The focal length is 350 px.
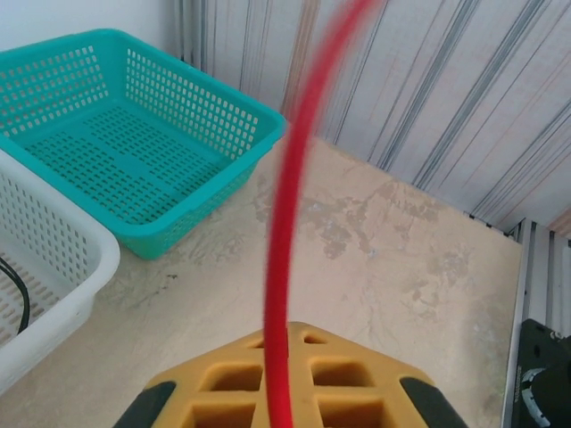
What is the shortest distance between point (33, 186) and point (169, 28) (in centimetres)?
56.7

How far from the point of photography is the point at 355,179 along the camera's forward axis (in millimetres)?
567

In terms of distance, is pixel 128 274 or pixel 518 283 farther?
pixel 518 283

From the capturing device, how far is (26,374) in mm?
305

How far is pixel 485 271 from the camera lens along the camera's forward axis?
1.606 feet

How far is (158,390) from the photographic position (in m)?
0.06

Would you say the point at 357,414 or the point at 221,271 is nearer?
the point at 357,414

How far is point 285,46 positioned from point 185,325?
0.51 meters

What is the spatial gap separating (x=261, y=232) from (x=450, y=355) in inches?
10.51

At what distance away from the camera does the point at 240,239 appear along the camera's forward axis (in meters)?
0.45

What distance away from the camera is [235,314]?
38.0 cm

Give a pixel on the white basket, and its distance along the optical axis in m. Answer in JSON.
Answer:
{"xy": [89, 251], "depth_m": 0.304}

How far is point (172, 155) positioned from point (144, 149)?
0.140 ft

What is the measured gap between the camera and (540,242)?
21.62 inches

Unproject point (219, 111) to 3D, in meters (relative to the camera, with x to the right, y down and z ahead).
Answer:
(-0.090, -0.145, 0.499)

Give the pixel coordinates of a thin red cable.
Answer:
(284,205)

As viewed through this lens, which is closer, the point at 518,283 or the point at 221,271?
the point at 221,271

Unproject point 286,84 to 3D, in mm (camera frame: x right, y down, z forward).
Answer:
(10, -249, 678)

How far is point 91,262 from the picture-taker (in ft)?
1.01
